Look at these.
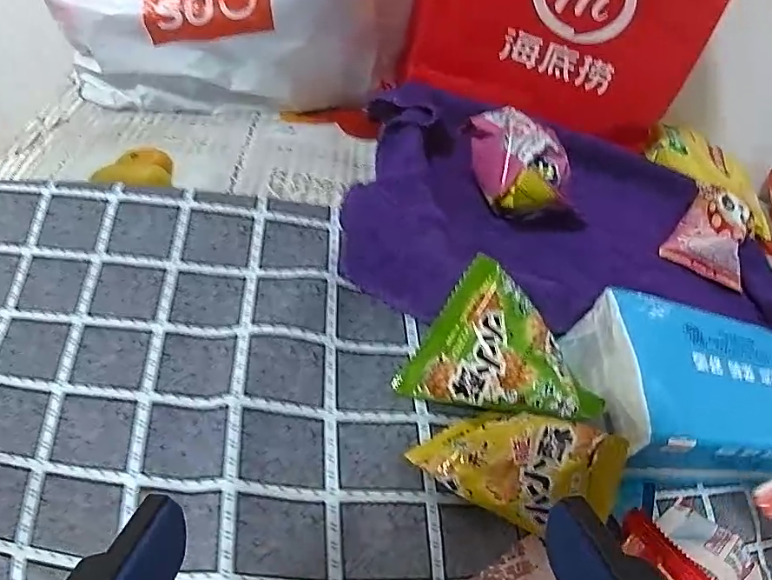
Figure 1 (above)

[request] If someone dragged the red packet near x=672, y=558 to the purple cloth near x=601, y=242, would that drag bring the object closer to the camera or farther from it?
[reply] farther
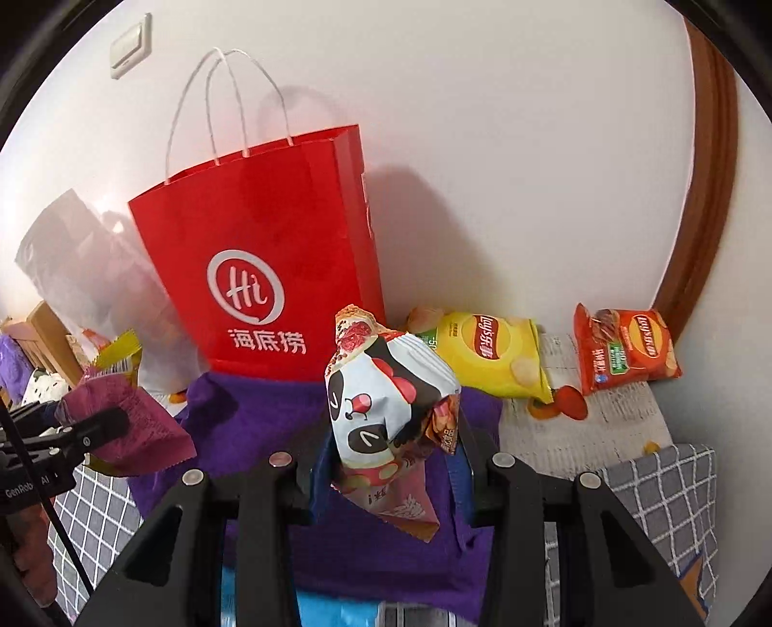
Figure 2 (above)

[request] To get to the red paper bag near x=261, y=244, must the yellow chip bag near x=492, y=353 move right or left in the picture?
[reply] left
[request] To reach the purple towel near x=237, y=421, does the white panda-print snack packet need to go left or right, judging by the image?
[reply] left
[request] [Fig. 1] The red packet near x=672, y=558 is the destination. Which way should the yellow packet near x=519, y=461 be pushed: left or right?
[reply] right
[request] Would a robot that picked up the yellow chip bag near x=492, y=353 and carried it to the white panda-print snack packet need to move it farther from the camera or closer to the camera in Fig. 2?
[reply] closer
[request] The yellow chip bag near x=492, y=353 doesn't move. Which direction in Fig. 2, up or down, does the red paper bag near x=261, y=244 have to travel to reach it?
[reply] down
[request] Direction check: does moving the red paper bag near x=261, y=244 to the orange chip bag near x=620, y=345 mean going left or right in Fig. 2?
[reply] right
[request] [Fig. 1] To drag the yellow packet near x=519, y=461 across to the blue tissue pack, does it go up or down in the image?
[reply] up
